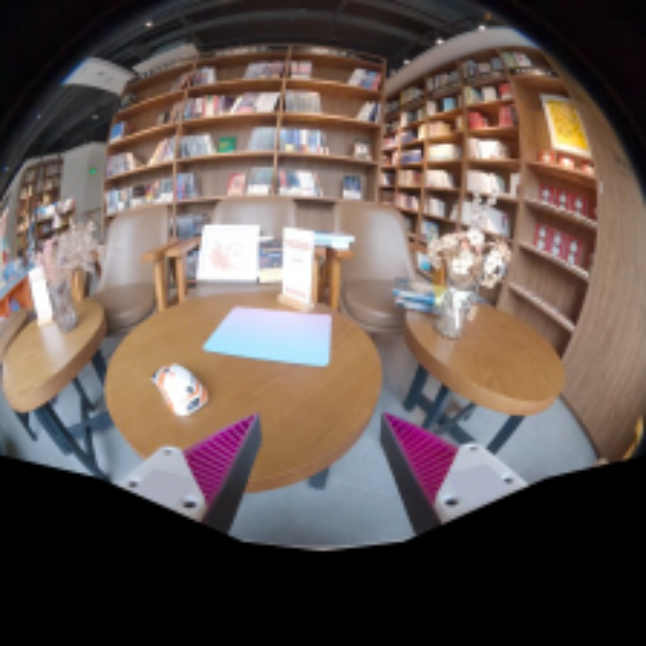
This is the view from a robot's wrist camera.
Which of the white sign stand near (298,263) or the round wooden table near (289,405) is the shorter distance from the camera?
The round wooden table.
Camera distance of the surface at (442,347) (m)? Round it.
0.57m.
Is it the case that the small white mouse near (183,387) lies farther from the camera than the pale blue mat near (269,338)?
Nope.
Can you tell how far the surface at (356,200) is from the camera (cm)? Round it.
206cm.
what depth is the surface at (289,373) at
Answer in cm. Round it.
45cm.
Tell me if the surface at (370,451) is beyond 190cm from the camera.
Nope.
